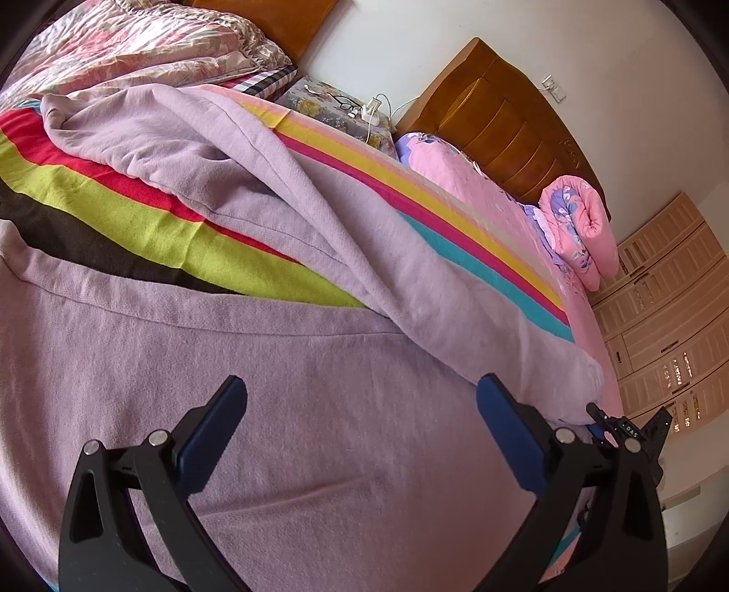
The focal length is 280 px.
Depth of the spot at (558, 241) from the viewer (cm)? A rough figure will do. 119
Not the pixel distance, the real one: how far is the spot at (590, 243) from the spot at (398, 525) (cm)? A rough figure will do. 152
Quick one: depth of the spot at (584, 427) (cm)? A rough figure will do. 29
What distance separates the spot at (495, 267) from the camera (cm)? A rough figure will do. 40
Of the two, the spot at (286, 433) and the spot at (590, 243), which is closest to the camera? spot at (286, 433)
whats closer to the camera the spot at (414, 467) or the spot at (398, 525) spot at (398, 525)
